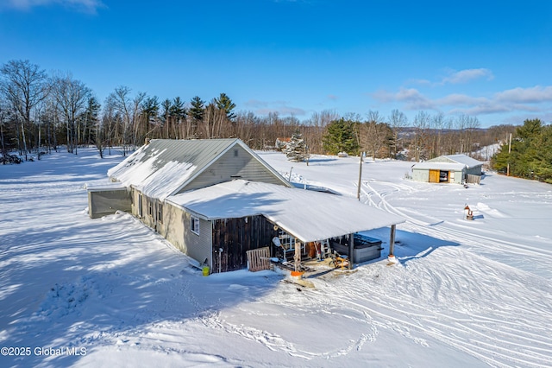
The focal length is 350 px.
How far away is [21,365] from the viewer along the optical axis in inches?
261

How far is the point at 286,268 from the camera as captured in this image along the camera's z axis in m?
13.4

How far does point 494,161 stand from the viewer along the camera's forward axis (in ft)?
217

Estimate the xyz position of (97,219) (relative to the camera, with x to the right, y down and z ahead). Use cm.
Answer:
(-1051, 211, 2067)

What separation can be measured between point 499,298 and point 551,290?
2.79 metres

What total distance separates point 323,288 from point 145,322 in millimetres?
5956

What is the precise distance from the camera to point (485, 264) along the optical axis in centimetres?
1553

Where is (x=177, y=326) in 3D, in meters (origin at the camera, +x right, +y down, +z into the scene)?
(-2.46, 3.56, 8.73)

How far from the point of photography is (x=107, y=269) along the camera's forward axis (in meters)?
12.3

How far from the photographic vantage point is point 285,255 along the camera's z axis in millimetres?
14758

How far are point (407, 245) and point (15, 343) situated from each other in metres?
16.5

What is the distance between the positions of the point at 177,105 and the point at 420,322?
70.4 m

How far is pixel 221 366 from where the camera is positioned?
693 cm

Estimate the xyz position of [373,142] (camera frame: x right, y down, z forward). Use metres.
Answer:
(19.40, -8.19, 70.06)

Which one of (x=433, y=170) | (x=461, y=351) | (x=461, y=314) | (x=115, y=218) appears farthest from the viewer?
(x=433, y=170)

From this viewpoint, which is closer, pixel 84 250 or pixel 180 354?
pixel 180 354

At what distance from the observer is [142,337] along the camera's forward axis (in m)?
7.99

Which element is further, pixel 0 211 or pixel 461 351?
pixel 0 211

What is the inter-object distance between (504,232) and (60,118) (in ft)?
229

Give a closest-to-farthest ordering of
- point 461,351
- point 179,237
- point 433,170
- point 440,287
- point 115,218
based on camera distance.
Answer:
point 461,351 < point 440,287 < point 179,237 < point 115,218 < point 433,170

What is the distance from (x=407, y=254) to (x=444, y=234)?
18.5ft

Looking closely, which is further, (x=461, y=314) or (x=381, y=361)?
(x=461, y=314)

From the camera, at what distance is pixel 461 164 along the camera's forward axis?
148 ft
